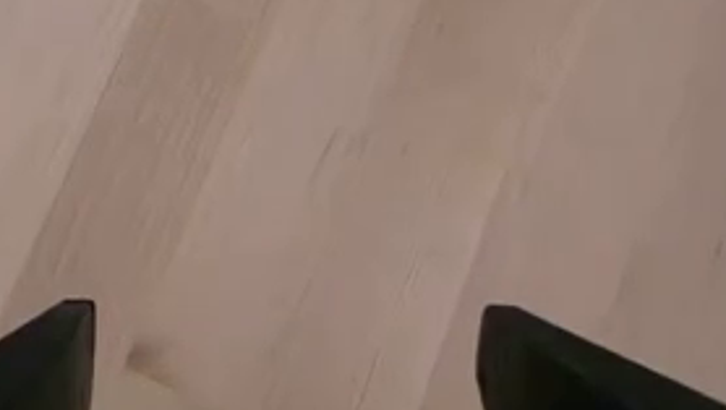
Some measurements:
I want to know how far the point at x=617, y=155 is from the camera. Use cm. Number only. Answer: 30.3
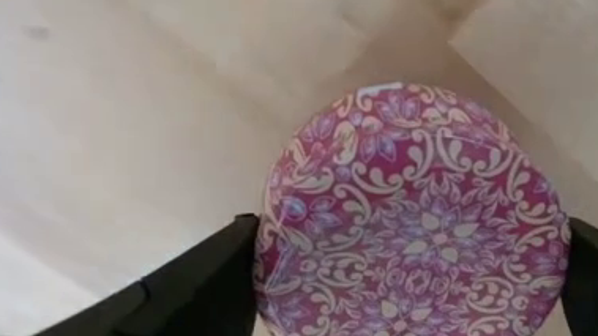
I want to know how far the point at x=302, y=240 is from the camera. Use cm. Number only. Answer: 8.8
